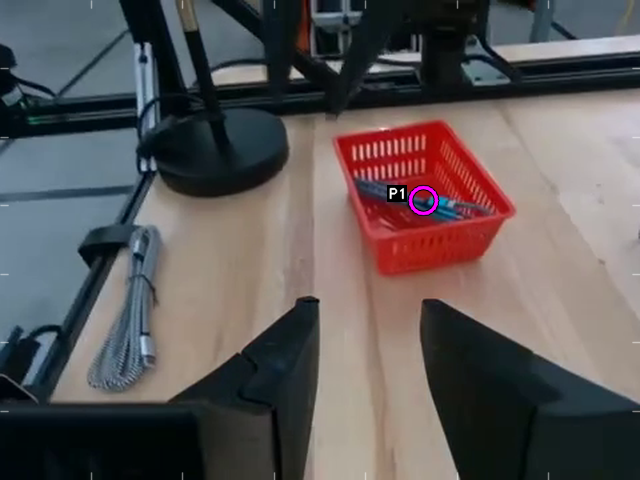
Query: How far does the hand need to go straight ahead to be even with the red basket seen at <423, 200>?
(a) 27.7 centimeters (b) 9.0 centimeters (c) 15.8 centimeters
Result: (a) 27.7 centimeters
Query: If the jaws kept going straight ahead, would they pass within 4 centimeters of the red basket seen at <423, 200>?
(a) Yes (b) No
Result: (b) No
